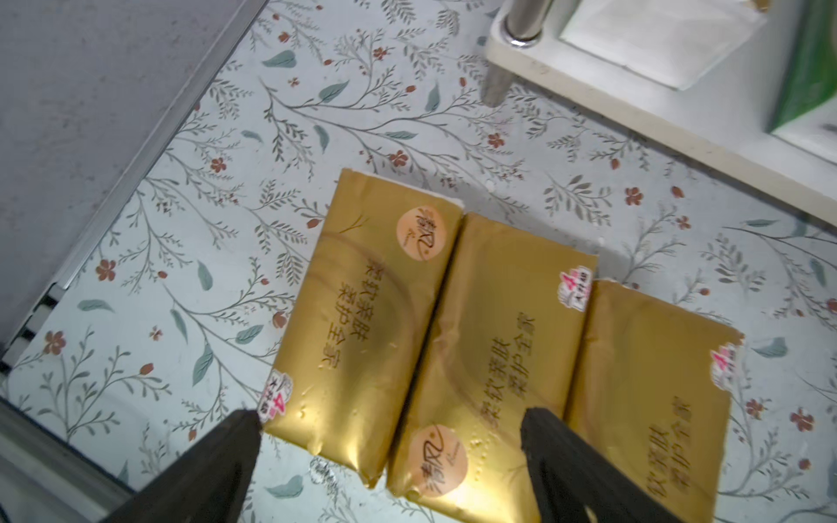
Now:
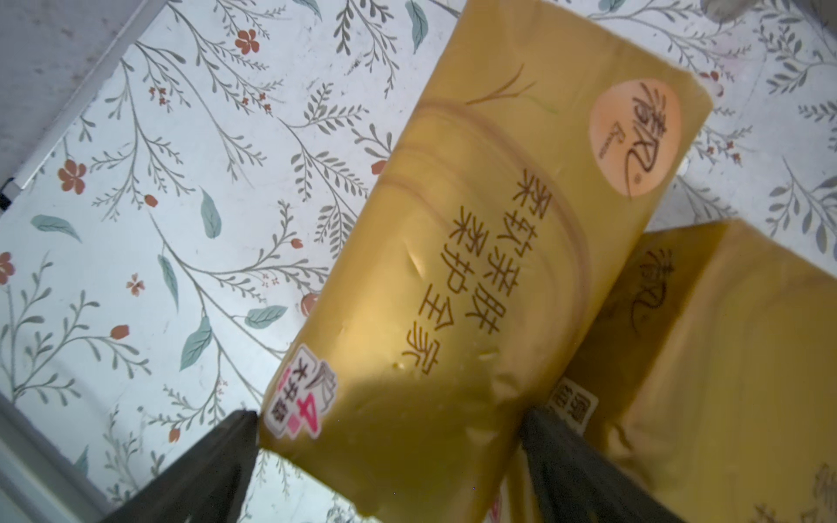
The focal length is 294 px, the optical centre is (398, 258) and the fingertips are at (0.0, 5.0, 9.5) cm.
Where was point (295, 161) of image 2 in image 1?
[257, 230]
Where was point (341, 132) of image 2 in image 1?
[285, 207]
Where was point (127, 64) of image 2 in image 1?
[140, 192]
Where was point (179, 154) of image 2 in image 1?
[179, 241]
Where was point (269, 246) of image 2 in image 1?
[246, 287]
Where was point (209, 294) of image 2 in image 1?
[208, 328]
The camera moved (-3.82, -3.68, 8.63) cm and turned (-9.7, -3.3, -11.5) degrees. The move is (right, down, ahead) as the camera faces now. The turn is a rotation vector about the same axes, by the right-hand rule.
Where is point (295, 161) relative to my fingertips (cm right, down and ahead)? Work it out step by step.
In image 1: (257, 230)
Lens distortion: small
Corrected for the turn = (257, 230) rotated by (9.7, 3.3, 11.5) degrees = (286, 153)
Parallax in x = 286 - 295 = -9 px, too small to triangulate
Depth by eye ≈ 16.2 cm
Right of the camera ≈ -5.7 cm
Down from the camera ≈ -5.0 cm
Offset = (right, down, depth) - fingertips = (-5.7, -5.0, 16.2) - (0.0, 5.0, 9.5) = (-5.7, -10.0, 6.7) cm
Would the fingertips close on that exact spot? no
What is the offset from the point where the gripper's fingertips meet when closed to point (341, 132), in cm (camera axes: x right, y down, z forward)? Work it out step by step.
In image 1: (285, 207)
Lens distortion: small, but non-square pixels can throw off triangulation
Depth by eye ≈ 16.1 cm
Right of the camera ≈ -3.1 cm
Down from the camera ≈ -6.5 cm
Offset = (right, down, depth) - fingertips = (-3.1, -6.5, 16.1) - (0.0, 5.0, 9.5) = (-3.1, -11.5, 6.6) cm
Would the fingertips close on that exact spot? no
